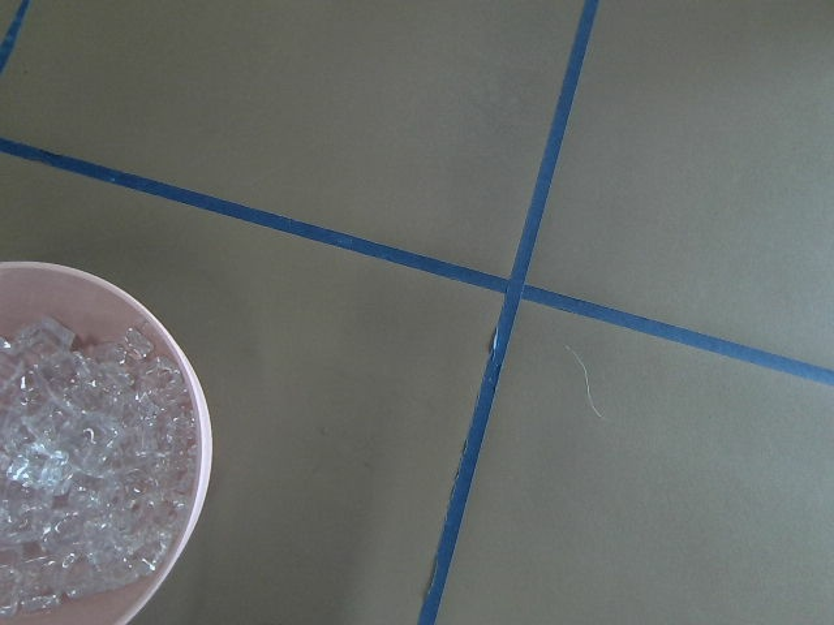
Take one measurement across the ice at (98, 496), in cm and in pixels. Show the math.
True size ≈ 13.8 cm
Endpoints: (98, 345), (98, 591)
Size in pixels = 591 − 345 = 246 px
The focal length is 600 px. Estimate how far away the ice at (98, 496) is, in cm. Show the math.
Depth = focal length × true size / size in pixels = 600 × 13.8 / 246 = 33.7 cm
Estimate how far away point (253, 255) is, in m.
0.41
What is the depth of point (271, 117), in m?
0.43
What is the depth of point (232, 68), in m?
0.43
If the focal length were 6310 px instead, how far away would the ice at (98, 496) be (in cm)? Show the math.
Depth = focal length × true size / size in pixels = 6310 × 13.8 / 246 = 354.0 cm
